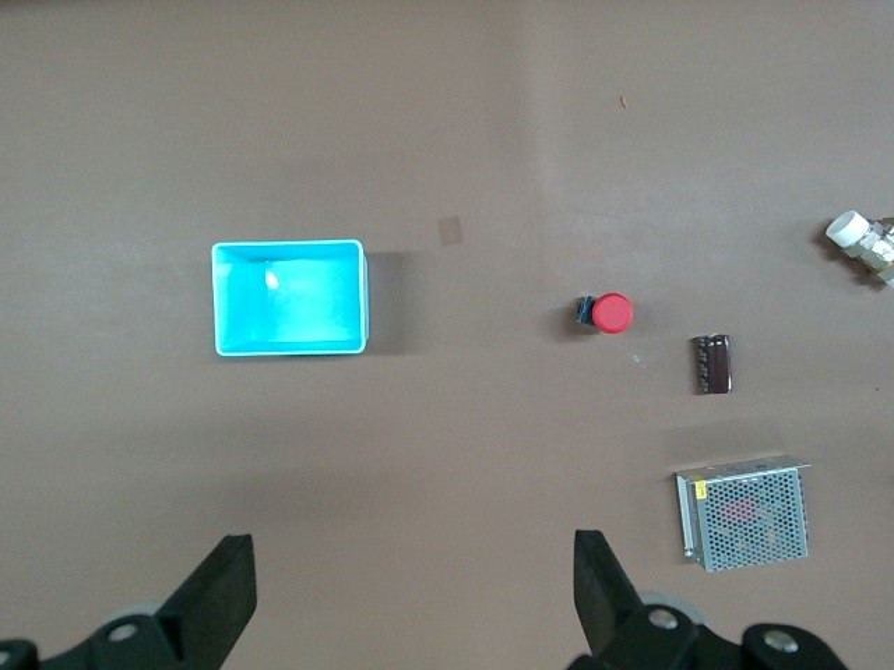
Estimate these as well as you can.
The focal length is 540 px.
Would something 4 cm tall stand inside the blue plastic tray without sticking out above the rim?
Yes
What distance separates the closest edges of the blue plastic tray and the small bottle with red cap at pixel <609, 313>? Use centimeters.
21
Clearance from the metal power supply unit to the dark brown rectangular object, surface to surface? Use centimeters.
8
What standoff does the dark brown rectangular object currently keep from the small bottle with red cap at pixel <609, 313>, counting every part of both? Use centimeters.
11
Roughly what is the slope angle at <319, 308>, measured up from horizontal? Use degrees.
0
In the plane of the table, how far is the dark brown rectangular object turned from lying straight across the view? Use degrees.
85
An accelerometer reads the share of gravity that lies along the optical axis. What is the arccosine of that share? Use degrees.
2
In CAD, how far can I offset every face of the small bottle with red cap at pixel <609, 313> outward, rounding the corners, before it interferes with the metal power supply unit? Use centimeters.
18
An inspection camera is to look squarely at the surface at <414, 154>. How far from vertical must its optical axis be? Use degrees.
0
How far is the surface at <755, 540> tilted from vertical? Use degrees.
89
